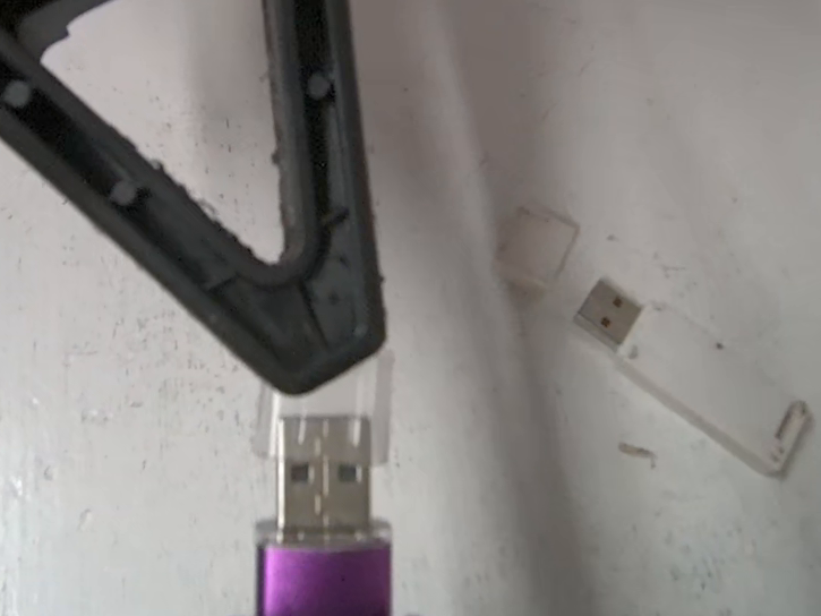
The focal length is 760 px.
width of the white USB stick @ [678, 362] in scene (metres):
0.020
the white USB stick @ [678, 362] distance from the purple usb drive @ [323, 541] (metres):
0.125
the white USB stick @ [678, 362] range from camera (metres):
0.183
